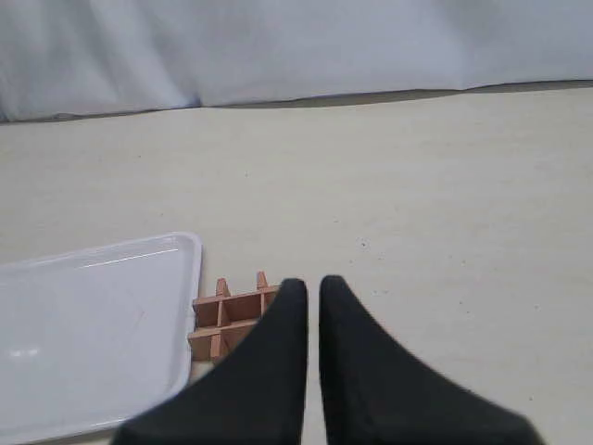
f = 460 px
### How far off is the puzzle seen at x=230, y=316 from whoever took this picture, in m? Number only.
0.358

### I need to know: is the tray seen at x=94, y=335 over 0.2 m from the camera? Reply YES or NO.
YES

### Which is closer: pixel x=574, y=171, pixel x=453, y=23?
pixel x=574, y=171

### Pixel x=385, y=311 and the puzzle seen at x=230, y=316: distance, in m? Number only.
0.120

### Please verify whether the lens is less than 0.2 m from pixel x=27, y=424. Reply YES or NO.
NO

